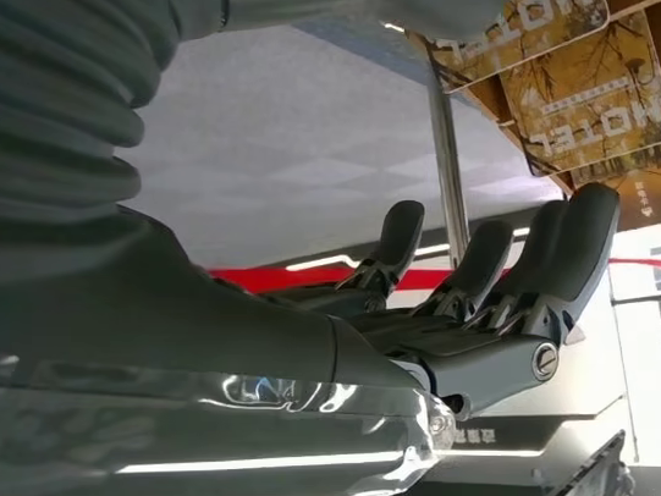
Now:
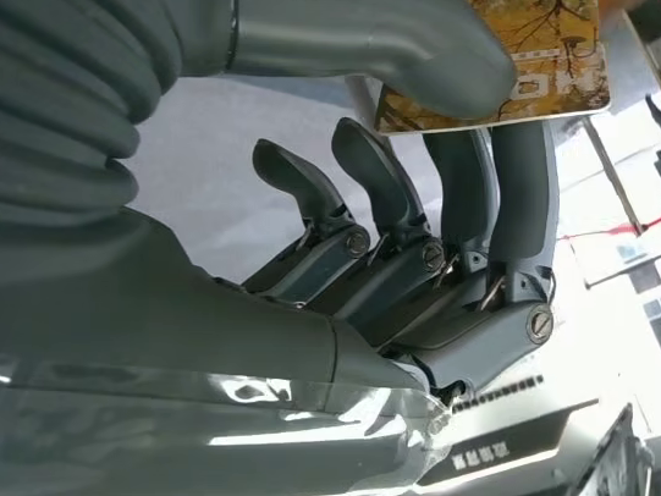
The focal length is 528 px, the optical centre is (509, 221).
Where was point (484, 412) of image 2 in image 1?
hidden
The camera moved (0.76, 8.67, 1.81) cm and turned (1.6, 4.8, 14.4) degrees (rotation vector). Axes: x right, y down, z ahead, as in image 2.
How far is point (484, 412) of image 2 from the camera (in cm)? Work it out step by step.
Same point in image 1: hidden, so can't triangulate
Depth by eye ~ 549.6 cm
